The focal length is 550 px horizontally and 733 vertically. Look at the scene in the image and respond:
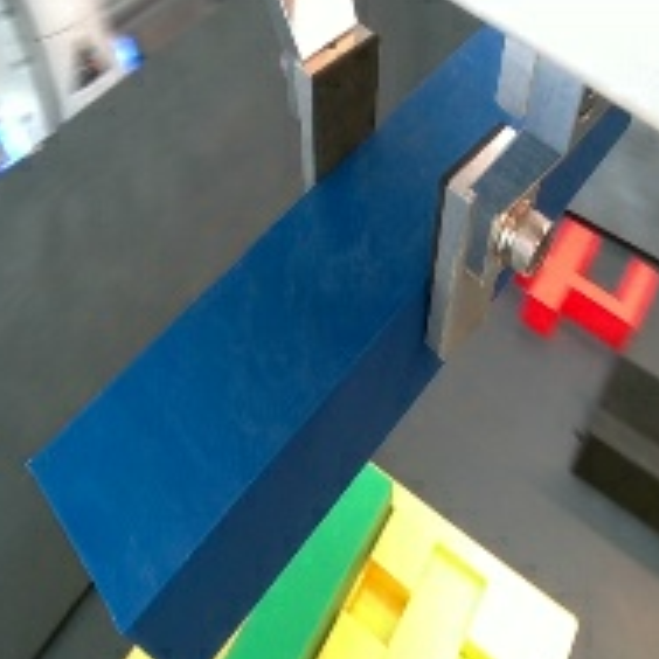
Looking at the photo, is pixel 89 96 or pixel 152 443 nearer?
pixel 152 443

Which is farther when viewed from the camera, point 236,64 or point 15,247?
point 236,64

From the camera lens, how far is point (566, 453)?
46.1 centimetres

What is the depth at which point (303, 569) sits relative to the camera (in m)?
0.34

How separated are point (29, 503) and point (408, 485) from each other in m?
0.28

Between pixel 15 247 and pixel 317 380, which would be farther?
pixel 15 247

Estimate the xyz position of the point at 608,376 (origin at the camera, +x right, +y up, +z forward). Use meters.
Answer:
(0.247, -0.031, 0.471)

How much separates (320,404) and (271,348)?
0.02m

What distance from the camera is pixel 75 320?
0.42 meters

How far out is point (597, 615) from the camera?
0.39 metres

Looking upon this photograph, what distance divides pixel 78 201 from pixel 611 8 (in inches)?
16.93

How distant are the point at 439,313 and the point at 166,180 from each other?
0.38 m

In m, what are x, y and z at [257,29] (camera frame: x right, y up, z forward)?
(-0.067, 0.211, 0.532)

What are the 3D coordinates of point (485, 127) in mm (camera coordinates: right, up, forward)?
(50, 48, 174)

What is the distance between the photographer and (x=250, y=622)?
0.32 meters

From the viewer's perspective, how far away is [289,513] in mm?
136

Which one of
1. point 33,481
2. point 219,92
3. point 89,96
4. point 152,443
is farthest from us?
point 89,96

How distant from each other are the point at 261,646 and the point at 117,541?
8.95 inches

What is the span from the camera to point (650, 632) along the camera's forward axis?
0.38 meters

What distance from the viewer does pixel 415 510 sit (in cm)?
38.2

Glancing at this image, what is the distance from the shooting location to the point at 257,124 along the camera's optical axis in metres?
0.53

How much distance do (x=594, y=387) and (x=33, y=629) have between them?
482mm

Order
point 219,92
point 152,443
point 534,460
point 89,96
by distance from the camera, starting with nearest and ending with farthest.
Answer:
point 152,443 < point 534,460 < point 219,92 < point 89,96
